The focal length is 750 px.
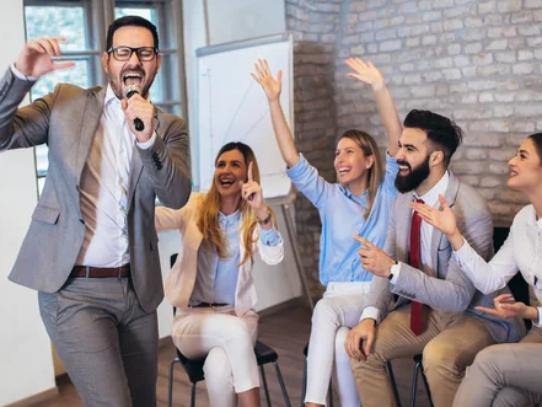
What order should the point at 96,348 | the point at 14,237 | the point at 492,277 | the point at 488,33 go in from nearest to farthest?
the point at 96,348 < the point at 492,277 < the point at 14,237 < the point at 488,33

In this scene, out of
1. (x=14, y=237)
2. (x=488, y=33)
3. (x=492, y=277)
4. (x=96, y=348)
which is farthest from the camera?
(x=488, y=33)

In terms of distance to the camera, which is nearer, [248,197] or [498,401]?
[498,401]

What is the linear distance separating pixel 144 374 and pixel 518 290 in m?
1.57

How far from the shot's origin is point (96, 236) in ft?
7.27

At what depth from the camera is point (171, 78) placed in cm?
484

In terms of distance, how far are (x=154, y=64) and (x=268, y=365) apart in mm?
2423

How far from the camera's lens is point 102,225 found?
223 centimetres

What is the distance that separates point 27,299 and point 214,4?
87.7 inches

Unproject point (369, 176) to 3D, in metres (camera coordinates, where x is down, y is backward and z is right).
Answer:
(-0.12, -3.32, 0.43)

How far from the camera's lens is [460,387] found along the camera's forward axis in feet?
8.27

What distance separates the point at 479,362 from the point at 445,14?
9.69ft

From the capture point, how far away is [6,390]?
3659 mm

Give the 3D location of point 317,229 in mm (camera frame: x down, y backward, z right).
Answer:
(186, -5421, 336)

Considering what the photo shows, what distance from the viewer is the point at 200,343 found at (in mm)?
2966

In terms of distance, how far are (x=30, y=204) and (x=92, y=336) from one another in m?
1.74

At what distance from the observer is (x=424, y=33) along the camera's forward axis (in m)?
4.95

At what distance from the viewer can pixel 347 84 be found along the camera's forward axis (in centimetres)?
544

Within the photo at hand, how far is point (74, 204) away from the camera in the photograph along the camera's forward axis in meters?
2.14

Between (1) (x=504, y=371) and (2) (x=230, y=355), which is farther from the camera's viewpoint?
(2) (x=230, y=355)

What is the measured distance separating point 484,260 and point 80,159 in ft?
5.12

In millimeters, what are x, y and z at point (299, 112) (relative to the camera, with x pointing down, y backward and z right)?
(-643, -5337, 200)

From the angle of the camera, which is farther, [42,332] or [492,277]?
[42,332]
